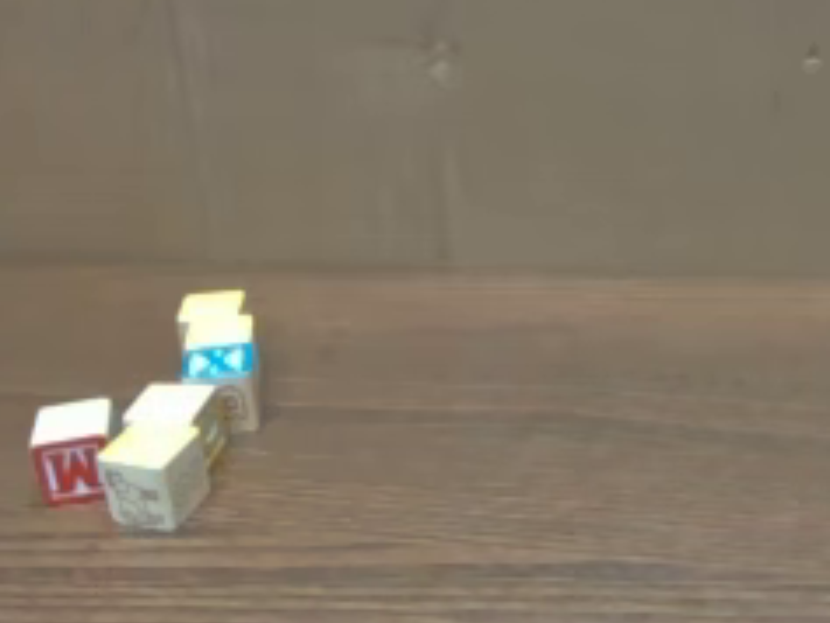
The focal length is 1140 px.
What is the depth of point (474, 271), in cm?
65.9
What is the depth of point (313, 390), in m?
0.54
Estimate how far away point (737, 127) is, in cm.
58.8
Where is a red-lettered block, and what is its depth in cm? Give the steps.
Location: (68, 439)
Edge pixels: (71, 404), (71, 502)
Size in the image = 502 − 404 = 98 px
Actual size ≈ 4.0 cm
Depth = focal length × actual size ÷ size in the image = 1140 × 4.0 ÷ 98 = 46.5 cm
